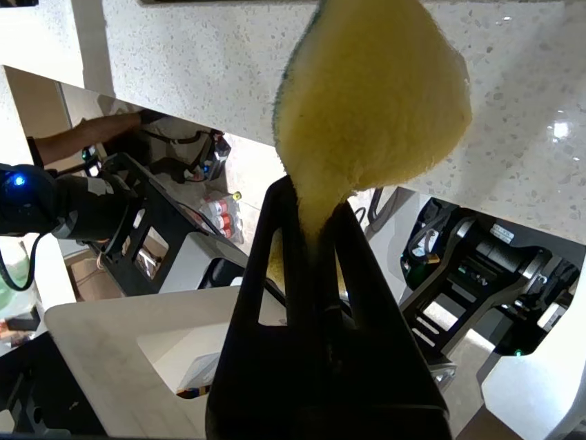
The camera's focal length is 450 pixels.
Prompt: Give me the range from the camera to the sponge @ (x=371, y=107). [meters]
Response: 0.107m

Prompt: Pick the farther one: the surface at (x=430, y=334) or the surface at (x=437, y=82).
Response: The surface at (x=430, y=334)

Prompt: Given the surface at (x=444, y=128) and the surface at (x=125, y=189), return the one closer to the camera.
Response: The surface at (x=444, y=128)

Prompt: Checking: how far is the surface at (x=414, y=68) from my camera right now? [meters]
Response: 0.111m

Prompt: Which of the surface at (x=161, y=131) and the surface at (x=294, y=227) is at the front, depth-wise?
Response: The surface at (x=294, y=227)

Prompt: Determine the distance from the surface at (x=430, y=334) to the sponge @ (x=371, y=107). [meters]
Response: 0.824m

